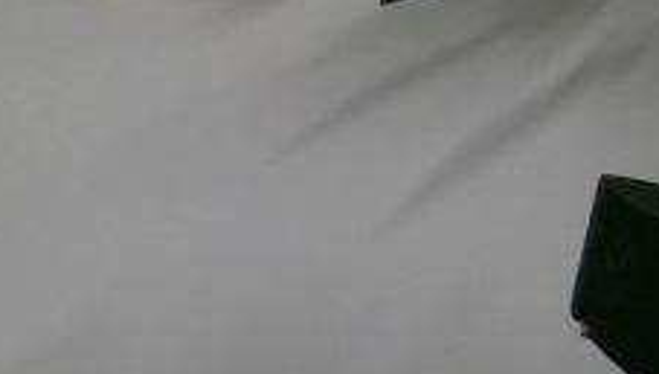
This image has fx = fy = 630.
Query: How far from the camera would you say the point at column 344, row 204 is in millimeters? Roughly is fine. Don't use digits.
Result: two hundred ten millimetres
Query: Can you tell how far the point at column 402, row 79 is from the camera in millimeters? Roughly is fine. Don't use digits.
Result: two hundred seventy-one millimetres
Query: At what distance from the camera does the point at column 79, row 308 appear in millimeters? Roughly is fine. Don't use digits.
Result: one hundred sixty-nine millimetres
